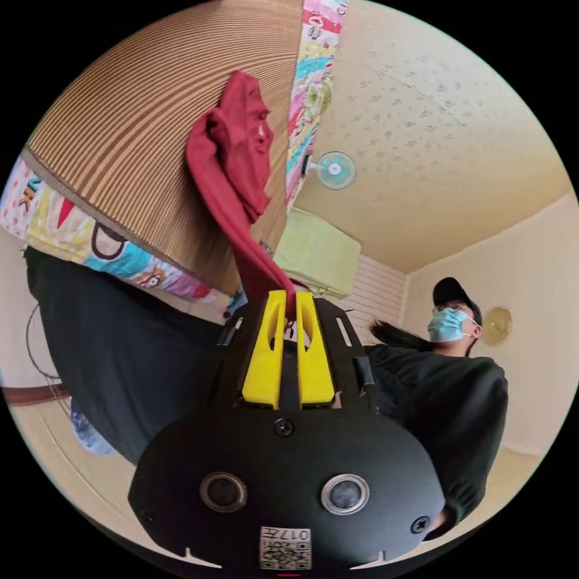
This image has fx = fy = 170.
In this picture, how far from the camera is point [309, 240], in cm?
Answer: 232.4
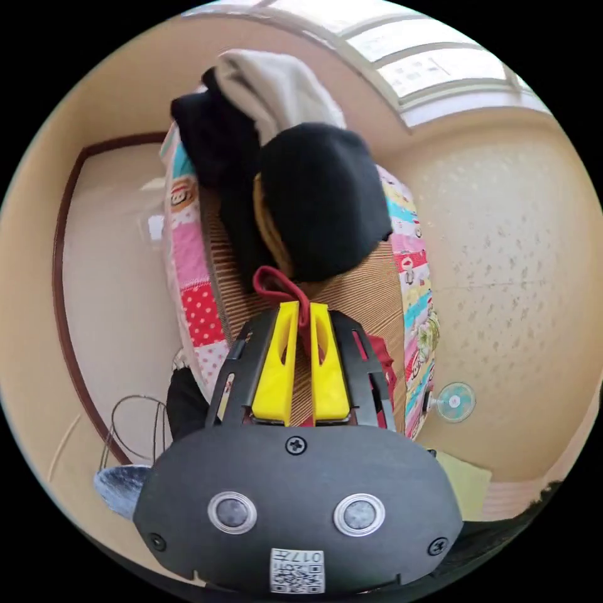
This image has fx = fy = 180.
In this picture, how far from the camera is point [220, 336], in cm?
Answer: 28.3
